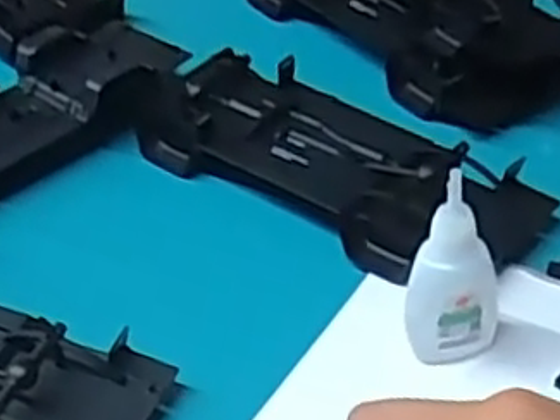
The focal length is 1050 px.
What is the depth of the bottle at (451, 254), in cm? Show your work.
Edges: (451, 169), (450, 363)
Real size: about 7.1 cm
Size in pixels = sqrt((451 - 450)^2 + (363 - 169)^2) = 194 px
Depth = focal length * real size / size in pixels = 1050 * 7.1 / 194 = 38.4 cm
